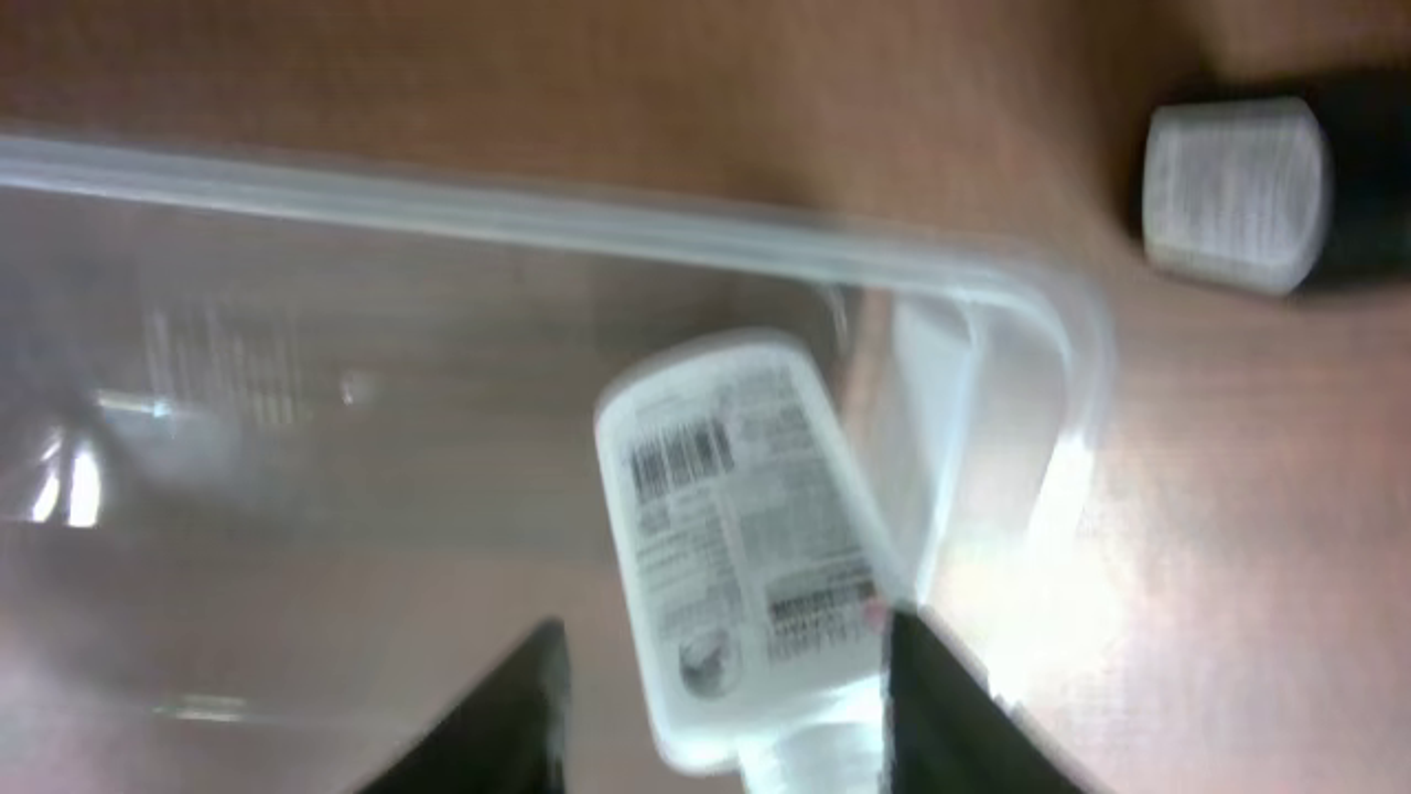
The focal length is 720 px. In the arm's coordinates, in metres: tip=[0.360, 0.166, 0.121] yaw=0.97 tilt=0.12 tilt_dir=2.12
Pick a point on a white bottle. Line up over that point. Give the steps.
White bottle: at (761, 585)
Spot straight below the gripper: (684, 433)
Error right in the picture ~ 0.015 m
Error up in the picture ~ -0.022 m
Picture right, in the arm's axes = (cos(yaw), sin(yaw)) = (cos(0.97), sin(0.97)) = (0.565, 0.825)
Picture up, in the arm's axes = (-sin(yaw), cos(yaw)) = (-0.825, 0.565)
Move = error right * picture right + error up * picture up = 0.015 * (0.565, 0.825) + (-0.022) * (-0.825, 0.565) = (0.027, 0.000) m
New position = tip + move = (0.360, 0.166) + (0.027, 0.000) = (0.387, 0.166) m
Length of the move = sqrt(0.027**2 + 0.000**2) = 0.027 m
Lined up before moving (within 0.02 m)? 0.027 >= 0.02, so no
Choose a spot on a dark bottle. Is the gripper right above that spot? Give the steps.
Dark bottle: at (1271, 197)
Spot straight below the gripper: (684, 433)
Error right in the picture ~ 0.126 m
Error up in the picture ~ 0.056 m
Picture right, in the arm's axes = (cos(yaw), sin(yaw)) = (cos(0.97), sin(0.97)) = (0.565, 0.825)
Picture up, in the arm's axes = (-sin(yaw), cos(yaw)) = (-0.825, 0.565)
Move = error right * picture right + error up * picture up = 0.126 * (0.565, 0.825) + 0.056 * (-0.825, 0.565) = (0.025, 0.136) m
New position = tip + move = (0.360, 0.166) + (0.025, 0.136) = (0.385, 0.302) m
Length of the move = sqrt(0.025**2 + 0.136**2) = 0.138 m
Lined up (within 0.02 m)? 0.138 >= 0.02, so no
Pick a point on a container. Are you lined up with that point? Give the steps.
Container: at (316, 349)
Spot straight below the gripper: (684, 433)
Error right in the picture ~ -0.106 m
Error up in the picture ~ 0.010 m
Picture right, in the arm's axes = (cos(yaw), sin(yaw)) = (cos(0.97), sin(0.97)) = (0.565, 0.825)
Picture up, in the arm's axes = (-sin(yaw), cos(yaw)) = (-0.825, 0.565)
Move = error right * picture right + error up * picture up = -0.106 * (0.565, 0.825) + 0.010 * (-0.825, 0.565) = (-0.068, -0.082) m
New position = tip + move = (0.360, 0.166) + (-0.068, -0.082) = (0.292, 0.084) m
Length of the move = sqrt((-0.068)**2 + (-0.082)**2) = 0.107 m
Lined up (within 0.02 m)? 0.107 >= 0.02, so no
